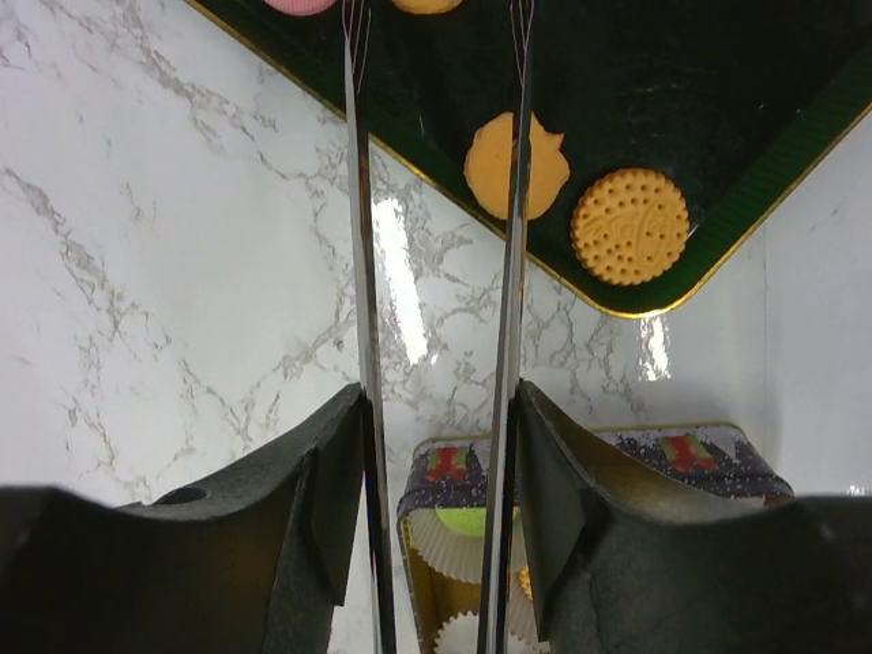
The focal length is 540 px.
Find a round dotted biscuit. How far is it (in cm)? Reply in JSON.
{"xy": [630, 226], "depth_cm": 22.0}
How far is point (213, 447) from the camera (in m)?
0.299
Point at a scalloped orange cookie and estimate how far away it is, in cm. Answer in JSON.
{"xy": [548, 169], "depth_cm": 21.2}
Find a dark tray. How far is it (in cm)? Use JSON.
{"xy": [763, 179], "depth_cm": 21.1}
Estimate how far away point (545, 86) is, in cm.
21.7
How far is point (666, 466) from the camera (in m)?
0.236
